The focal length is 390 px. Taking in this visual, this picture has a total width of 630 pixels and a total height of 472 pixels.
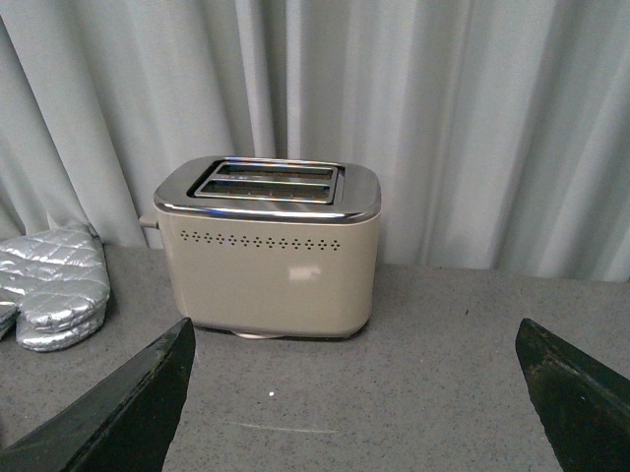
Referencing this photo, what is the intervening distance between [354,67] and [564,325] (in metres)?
0.444

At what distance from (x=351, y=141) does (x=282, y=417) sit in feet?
1.303

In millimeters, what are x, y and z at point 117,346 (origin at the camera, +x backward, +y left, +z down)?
(-478, 243, 130)

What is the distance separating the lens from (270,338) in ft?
1.599

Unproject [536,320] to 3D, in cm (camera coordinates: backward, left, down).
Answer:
(-51.9, -29.5, 10.6)

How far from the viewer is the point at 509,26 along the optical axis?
463 millimetres

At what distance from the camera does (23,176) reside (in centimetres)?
64.4

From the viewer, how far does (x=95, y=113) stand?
0.563m

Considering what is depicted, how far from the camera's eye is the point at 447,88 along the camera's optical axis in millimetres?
535

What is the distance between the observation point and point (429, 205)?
2.039ft

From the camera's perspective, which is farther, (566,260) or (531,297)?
(566,260)

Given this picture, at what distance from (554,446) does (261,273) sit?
357 millimetres

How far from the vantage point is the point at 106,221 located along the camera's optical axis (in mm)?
644

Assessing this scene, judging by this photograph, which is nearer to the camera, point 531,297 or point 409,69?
point 409,69

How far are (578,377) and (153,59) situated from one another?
1.859 ft

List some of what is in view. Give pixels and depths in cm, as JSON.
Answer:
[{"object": "toaster", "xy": [268, 247], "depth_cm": 40.6}]

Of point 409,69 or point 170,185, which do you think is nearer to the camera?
point 170,185

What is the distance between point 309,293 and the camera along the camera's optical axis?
435mm
